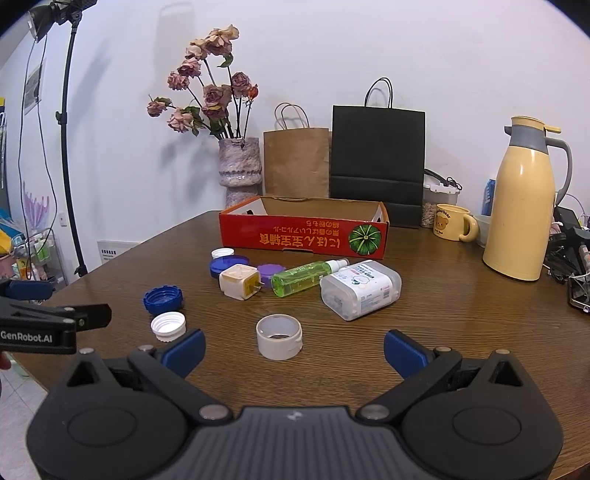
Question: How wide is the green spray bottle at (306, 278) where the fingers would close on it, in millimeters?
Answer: 33

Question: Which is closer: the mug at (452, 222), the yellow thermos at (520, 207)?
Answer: yellow thermos

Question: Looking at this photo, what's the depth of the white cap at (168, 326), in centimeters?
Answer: 27.6

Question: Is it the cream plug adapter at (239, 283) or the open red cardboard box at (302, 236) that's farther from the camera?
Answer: open red cardboard box

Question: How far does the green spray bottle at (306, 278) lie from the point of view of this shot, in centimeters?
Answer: 37.1

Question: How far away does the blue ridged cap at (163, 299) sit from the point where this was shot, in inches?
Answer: 13.1

